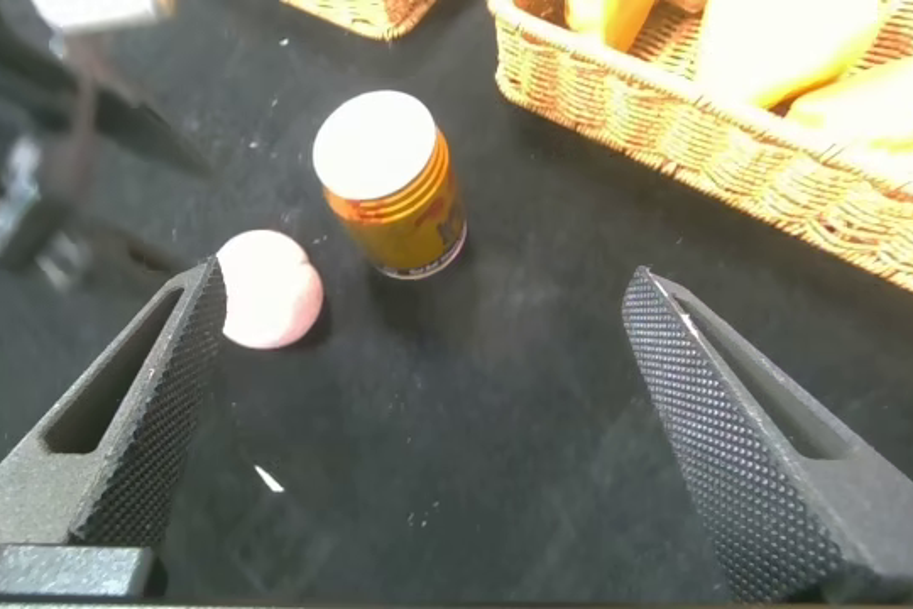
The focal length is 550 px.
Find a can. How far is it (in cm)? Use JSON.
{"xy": [381, 154], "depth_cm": 25.5}
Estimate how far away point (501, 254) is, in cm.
31.9
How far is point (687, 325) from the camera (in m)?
0.101
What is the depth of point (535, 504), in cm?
27.0
